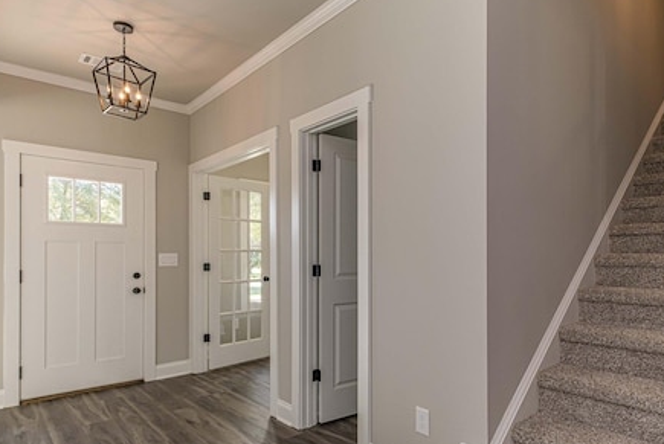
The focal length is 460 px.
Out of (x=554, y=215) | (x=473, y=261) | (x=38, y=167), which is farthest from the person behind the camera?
(x=38, y=167)

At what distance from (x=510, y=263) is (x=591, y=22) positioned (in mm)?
1680

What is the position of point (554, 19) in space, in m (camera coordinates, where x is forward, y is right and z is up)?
(2.37, 1.17, 1.06)

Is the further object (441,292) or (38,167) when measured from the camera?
(38,167)

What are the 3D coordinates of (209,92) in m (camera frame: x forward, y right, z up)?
(4.37, -1.09, 1.17)

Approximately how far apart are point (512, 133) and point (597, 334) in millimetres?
1103

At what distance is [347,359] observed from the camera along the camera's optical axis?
3.24 m

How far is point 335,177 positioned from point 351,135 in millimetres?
642

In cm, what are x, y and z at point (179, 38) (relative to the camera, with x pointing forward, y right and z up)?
(339, -105, 126)

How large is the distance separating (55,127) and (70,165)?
326 millimetres

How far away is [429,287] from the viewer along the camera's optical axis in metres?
2.16

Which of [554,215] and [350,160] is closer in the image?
[554,215]

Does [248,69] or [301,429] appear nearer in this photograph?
[301,429]

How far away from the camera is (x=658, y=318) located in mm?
2174

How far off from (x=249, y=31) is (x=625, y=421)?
10.4 feet

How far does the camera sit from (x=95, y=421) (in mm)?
3267

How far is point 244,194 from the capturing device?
16.5 ft

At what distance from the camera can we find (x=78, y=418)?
334 cm

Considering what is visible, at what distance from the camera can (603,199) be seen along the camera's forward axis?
8.95ft

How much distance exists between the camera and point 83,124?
13.8 ft

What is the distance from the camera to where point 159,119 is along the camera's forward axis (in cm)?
464

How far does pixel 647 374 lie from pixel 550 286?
592 millimetres

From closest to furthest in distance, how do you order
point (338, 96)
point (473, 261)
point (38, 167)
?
point (473, 261) → point (338, 96) → point (38, 167)
